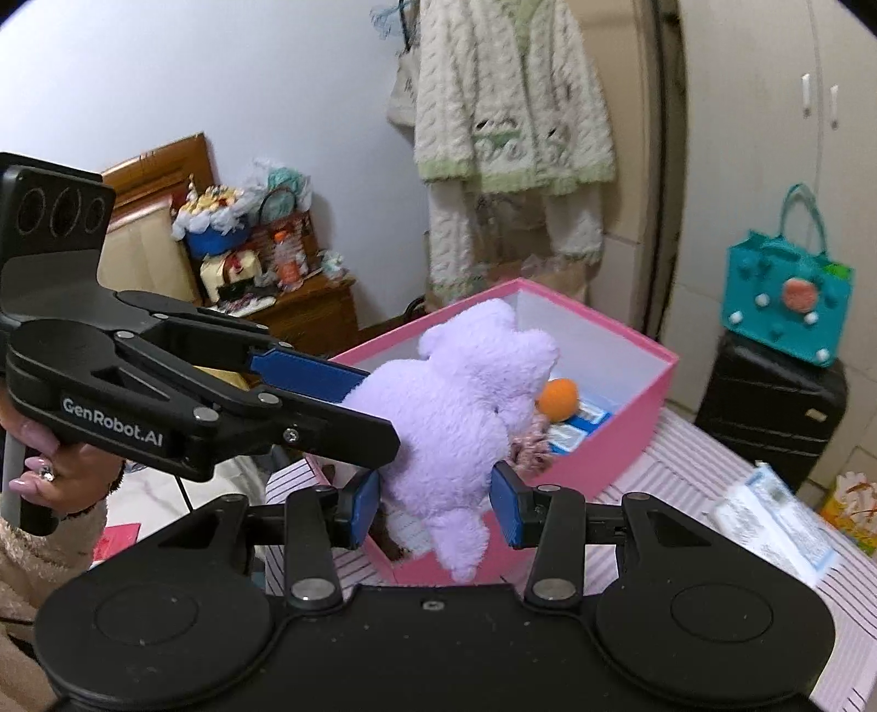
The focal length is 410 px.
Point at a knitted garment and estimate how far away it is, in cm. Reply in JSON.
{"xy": [510, 92], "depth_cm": 80.8}
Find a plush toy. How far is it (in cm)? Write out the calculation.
Location: (455, 409)
Endpoints: (390, 502), (550, 370)
Apparent size = sqrt((550 - 390)^2 + (502 - 370)^2) = 207 px
Real size: about 8.7 cm
Depth = focal length * real size / apparent size = 410 * 8.7 / 207 = 17.2 cm
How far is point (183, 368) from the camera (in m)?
0.110
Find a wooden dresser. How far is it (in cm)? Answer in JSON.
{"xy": [315, 317], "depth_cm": 118.1}
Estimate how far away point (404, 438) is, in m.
0.154
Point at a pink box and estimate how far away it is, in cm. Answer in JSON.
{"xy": [622, 372], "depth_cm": 36.8}
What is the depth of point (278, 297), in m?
1.109
